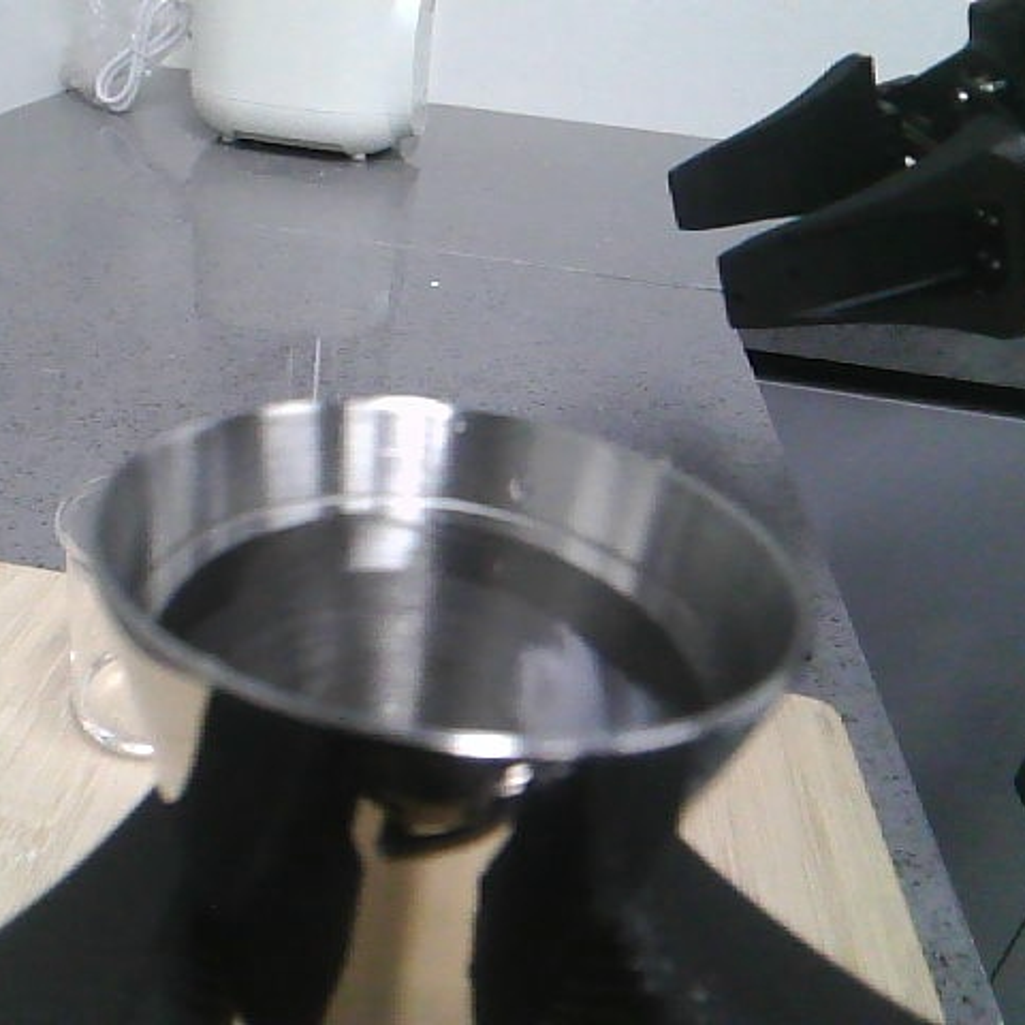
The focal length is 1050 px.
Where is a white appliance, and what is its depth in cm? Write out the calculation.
Pixel: (297, 73)
Edges: (193, 79), (426, 79)
Apparent size = 426 - 193 = 233 px
Physical size: about 20.5 cm
Distance from the camera = focal length * physical size / apparent size = 1050 * 20.5 / 233 = 92.4 cm
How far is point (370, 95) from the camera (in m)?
0.90
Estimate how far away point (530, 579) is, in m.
0.11
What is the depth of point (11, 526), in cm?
38.6
